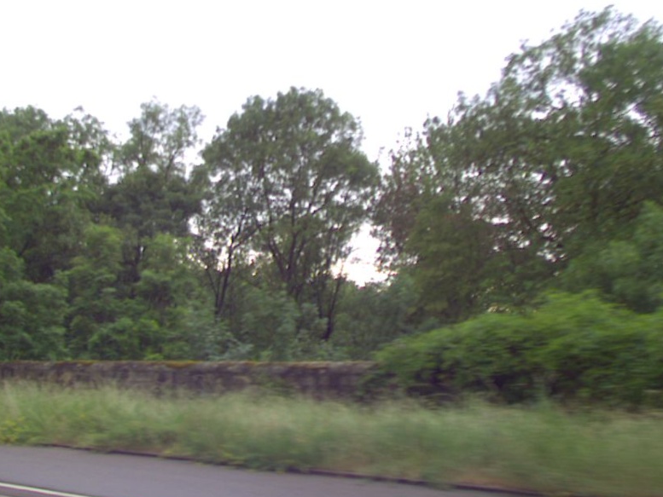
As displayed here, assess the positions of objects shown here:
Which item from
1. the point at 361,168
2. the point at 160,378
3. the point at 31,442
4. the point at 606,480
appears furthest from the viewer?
the point at 361,168

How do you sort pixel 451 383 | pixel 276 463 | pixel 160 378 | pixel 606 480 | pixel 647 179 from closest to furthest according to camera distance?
pixel 606 480 < pixel 276 463 < pixel 451 383 < pixel 160 378 < pixel 647 179

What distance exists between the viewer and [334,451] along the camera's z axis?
9.00 m

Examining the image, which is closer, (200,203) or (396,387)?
(396,387)

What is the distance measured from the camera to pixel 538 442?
864 cm

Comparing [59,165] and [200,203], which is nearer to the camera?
[59,165]

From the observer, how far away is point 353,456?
28.9 ft

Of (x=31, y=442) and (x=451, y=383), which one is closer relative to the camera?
(x=31, y=442)

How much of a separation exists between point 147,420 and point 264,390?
153 inches

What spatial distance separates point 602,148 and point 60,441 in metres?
19.9

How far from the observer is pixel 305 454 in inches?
354

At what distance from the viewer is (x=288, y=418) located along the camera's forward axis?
11.3m

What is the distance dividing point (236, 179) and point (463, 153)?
42.0ft

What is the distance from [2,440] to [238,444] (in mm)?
3972

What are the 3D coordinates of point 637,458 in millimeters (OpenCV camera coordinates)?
(2601, 1770, 7678)

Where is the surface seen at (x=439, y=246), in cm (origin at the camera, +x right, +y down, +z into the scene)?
(388, -2, 3250)

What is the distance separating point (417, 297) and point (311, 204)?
1805 cm

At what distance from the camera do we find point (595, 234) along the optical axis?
2923 cm

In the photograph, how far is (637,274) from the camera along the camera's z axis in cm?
2189

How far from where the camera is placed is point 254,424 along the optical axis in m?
10.1

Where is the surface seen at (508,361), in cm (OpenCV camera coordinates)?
(253, 160, 1277)

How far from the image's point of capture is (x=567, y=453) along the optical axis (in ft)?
26.8

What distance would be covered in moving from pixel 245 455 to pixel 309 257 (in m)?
42.2
